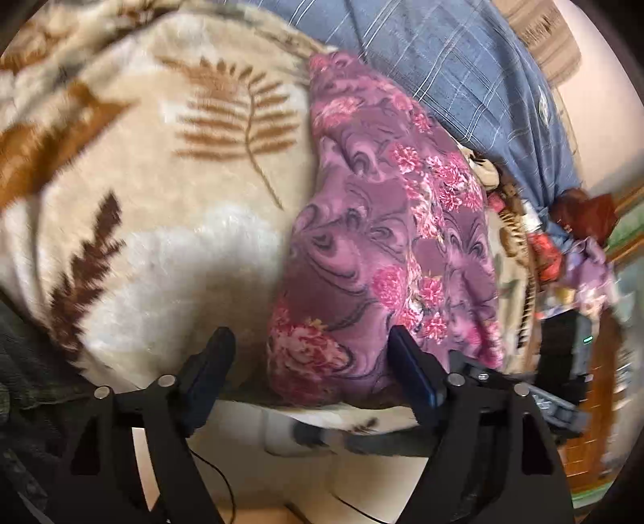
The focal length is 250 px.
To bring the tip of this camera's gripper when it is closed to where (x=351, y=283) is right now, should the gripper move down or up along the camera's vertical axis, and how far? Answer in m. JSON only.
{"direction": "up", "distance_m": 0.027}

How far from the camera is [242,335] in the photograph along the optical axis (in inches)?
4.75

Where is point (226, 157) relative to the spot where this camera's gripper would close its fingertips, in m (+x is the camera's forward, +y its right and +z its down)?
(0.014, -0.055, -0.103)

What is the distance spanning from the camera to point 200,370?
0.247 feet

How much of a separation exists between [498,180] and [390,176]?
566mm

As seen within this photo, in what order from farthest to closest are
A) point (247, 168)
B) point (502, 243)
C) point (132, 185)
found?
point (502, 243), point (247, 168), point (132, 185)

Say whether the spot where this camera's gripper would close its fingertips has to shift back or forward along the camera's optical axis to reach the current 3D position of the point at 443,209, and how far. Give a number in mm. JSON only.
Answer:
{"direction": "forward", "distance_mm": 32}

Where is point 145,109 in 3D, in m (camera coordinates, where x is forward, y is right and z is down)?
(0.123, -0.120, -0.112)

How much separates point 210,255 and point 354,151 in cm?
9.5

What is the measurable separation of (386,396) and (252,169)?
14.8 cm

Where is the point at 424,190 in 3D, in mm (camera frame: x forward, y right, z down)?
(132, 67, -44)

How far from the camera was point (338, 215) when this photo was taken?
4.23 inches

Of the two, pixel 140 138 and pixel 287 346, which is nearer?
pixel 287 346

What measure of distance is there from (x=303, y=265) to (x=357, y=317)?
0.101 ft

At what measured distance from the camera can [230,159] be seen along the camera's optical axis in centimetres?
14.6

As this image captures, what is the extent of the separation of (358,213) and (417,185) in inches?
2.03

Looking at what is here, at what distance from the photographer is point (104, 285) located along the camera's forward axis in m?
0.097

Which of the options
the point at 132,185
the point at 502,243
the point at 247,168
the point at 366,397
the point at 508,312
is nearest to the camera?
the point at 366,397

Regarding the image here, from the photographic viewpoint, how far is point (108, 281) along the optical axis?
9.9 cm

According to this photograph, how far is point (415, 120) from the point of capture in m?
0.164

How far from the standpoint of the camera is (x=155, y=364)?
103 millimetres

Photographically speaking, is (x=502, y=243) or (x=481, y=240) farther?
(x=502, y=243)

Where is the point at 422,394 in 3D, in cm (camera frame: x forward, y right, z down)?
(6.9, 3.7, 4.4)

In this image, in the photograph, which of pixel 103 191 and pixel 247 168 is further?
pixel 247 168

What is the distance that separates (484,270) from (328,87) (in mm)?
198

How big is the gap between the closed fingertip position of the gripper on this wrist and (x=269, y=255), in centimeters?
4.6

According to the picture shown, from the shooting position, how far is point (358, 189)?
4.50 inches
